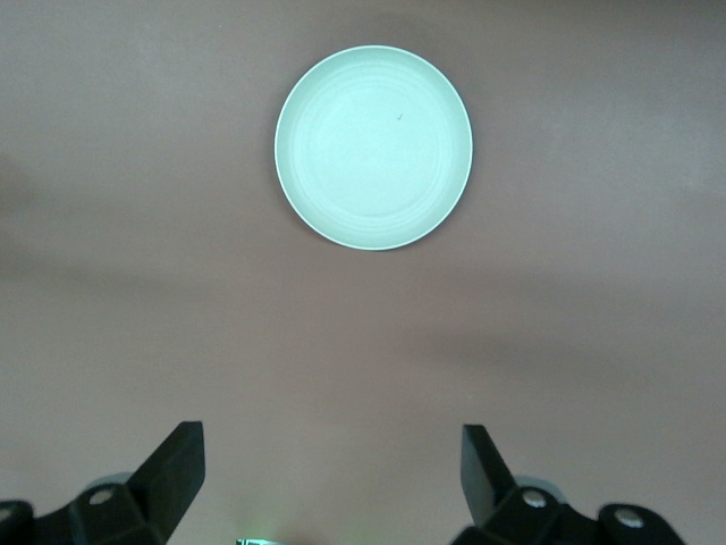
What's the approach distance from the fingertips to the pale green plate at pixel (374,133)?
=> 14.8 inches
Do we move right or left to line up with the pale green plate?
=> right
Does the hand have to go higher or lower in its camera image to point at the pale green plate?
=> up
